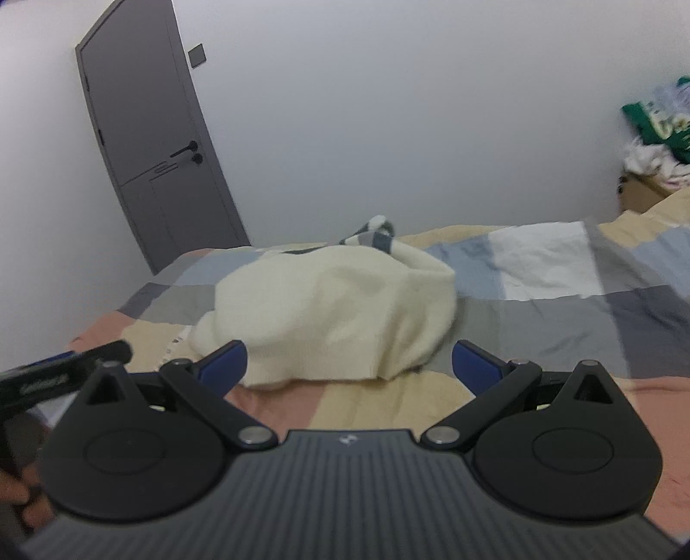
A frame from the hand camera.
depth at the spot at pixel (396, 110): 960 mm
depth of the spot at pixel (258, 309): 449 mm
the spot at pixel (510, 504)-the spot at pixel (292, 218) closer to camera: The spot at pixel (510, 504)
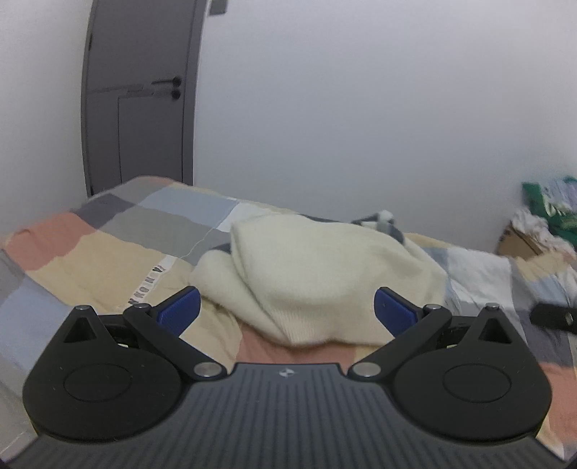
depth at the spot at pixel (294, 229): 450 mm
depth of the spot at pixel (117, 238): 513 mm
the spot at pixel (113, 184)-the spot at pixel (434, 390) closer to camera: The spot at pixel (434, 390)
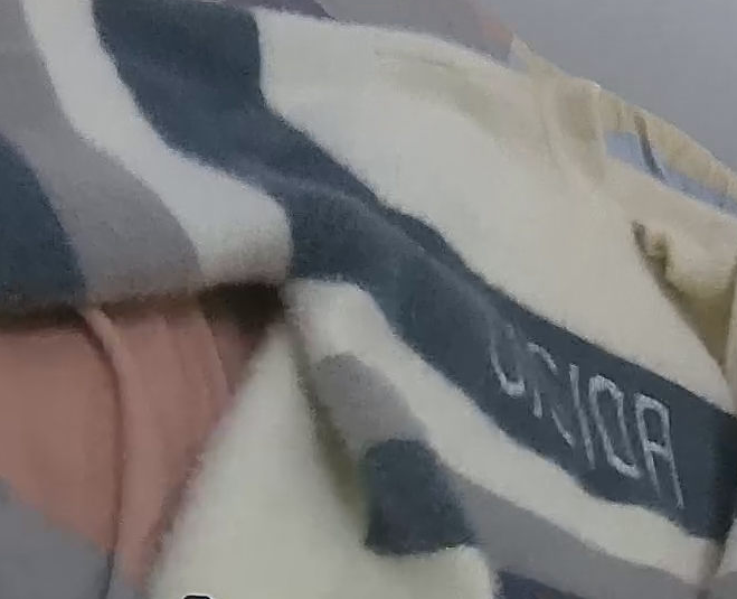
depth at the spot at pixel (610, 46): 1100 mm
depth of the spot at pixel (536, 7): 1089 mm
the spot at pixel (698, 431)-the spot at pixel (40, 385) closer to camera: The spot at pixel (40, 385)
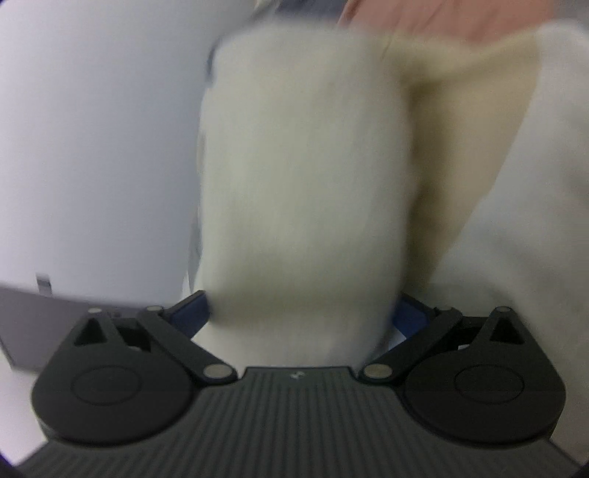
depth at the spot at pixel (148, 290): 1243 mm
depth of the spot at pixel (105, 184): 924 mm
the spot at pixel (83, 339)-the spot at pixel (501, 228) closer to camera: The spot at pixel (83, 339)
